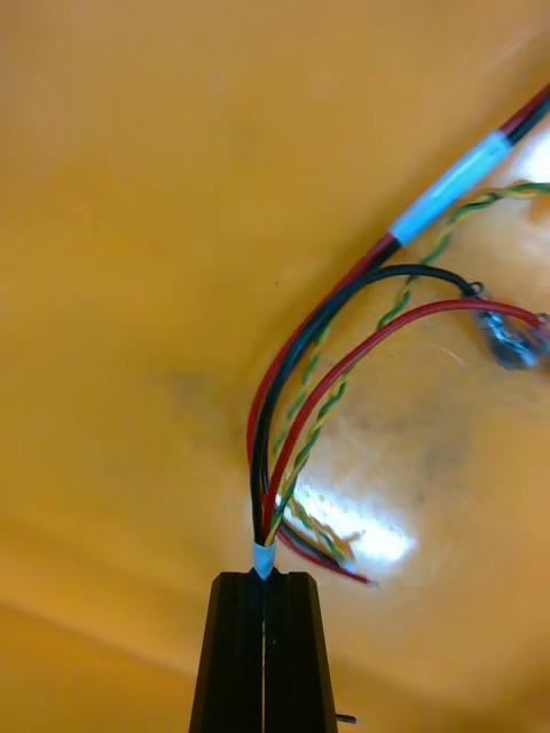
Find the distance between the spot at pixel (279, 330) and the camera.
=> About 9.6 centimetres from the camera.
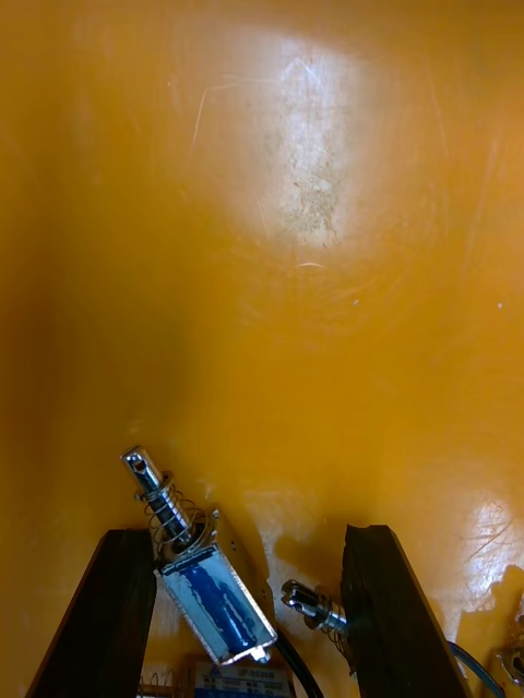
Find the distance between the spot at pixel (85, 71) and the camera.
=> About 7.4 centimetres from the camera.
